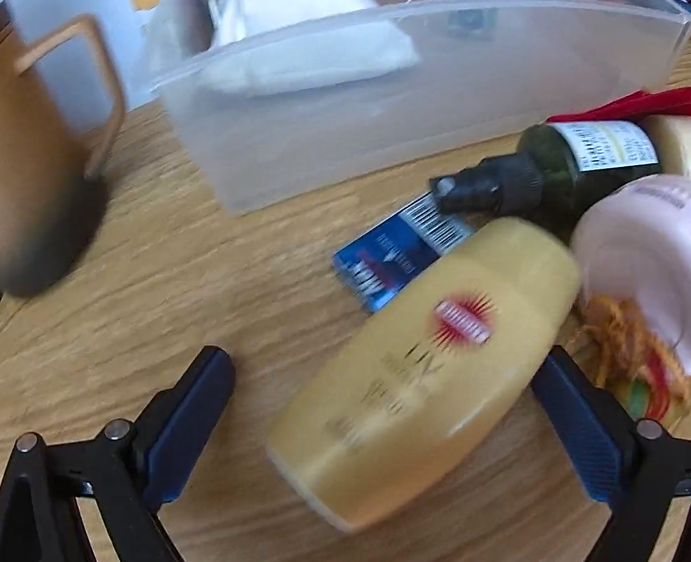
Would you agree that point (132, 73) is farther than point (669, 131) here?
Yes

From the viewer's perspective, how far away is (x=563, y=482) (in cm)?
9.3

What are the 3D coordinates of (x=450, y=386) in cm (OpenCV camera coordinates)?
(2.5, 2.6, 8.7)

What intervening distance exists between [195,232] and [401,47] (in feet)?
0.35

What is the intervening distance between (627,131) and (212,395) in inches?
6.63

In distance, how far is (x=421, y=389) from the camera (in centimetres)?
8.8

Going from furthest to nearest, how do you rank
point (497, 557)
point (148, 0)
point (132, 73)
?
point (132, 73), point (148, 0), point (497, 557)

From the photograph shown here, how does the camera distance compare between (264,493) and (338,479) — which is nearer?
(338,479)

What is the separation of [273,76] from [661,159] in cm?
13.9

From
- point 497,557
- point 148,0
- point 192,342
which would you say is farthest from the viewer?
point 148,0

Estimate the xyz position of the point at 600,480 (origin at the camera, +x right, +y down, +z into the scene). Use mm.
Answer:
(56, 48, 62)

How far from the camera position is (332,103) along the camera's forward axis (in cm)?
11.3

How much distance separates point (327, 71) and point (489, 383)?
0.10 meters

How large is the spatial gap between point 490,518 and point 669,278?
0.281 ft

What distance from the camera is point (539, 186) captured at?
4.27 inches

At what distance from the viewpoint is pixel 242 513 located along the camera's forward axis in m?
0.10

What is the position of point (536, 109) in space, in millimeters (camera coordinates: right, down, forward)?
(88, -79, 145)

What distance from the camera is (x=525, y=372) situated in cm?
8.9

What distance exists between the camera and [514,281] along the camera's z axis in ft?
0.32

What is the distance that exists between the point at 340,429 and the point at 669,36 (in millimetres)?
230

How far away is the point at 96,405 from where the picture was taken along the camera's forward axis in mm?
118

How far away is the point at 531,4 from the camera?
88mm

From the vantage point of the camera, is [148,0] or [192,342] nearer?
[192,342]
